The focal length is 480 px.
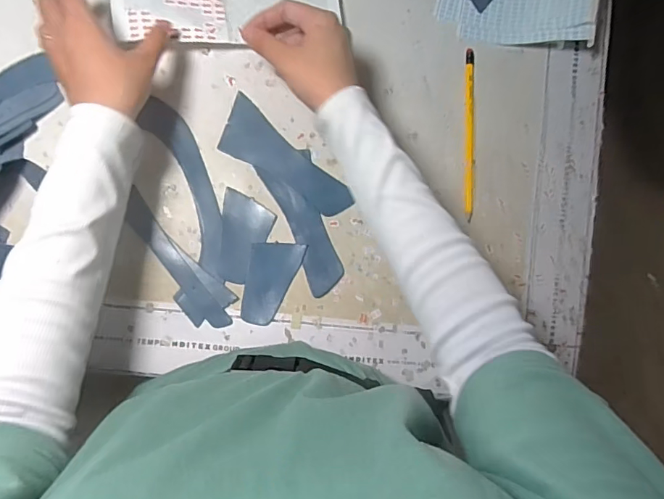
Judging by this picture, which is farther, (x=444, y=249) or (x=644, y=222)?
(x=644, y=222)

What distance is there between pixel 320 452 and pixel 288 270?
10.19 inches

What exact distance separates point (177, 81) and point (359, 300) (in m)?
0.273

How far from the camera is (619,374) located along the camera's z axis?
5.371 feet

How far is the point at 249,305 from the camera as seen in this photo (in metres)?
0.460

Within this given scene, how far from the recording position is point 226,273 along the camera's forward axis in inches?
18.05

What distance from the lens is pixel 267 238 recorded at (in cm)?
46.5

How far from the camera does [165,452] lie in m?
0.218

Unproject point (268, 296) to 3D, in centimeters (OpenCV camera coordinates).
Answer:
(-6.1, 4.5, 46.3)

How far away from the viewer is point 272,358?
1.260ft

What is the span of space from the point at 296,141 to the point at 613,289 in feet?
4.982

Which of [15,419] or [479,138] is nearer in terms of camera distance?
[15,419]

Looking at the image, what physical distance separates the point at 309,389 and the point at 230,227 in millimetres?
210

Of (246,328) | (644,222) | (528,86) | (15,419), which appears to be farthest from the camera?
(644,222)

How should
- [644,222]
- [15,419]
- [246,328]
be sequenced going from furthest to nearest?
[644,222] → [246,328] → [15,419]

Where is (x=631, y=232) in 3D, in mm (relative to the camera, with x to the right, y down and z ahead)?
(1007, -57, 1613)

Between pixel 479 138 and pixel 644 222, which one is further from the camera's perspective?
pixel 644 222

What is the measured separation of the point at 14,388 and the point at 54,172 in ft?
0.484

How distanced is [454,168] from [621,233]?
1.421 m

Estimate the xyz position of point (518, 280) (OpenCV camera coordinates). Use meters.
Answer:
(0.195, 0.032, 0.502)

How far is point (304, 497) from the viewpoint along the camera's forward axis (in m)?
0.194

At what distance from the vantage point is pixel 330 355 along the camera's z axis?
16.04 inches

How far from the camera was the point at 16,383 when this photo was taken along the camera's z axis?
0.299m
